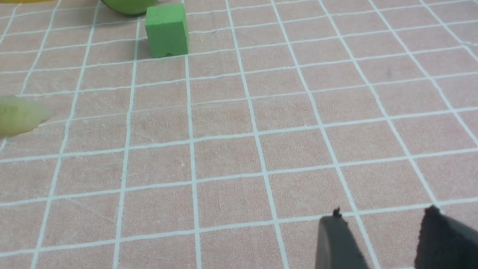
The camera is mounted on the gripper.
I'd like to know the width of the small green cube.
3.8 centimeters.
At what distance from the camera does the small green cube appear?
40.2 centimeters.
